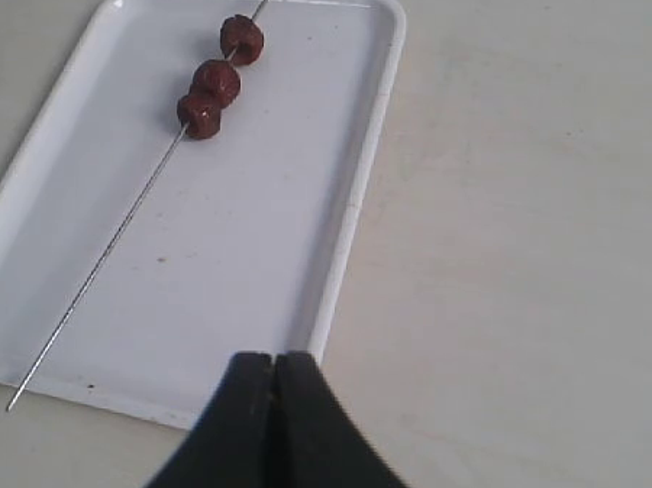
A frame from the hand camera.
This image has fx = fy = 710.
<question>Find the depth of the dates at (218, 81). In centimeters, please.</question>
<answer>36.6 cm</answer>
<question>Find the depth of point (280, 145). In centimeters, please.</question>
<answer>36.6 cm</answer>
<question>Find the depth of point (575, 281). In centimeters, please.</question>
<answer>31.1 cm</answer>
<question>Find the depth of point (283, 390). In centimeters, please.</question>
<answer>10.1 cm</answer>
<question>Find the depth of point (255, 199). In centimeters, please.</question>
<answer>35.2 cm</answer>
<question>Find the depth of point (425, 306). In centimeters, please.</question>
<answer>31.4 cm</answer>
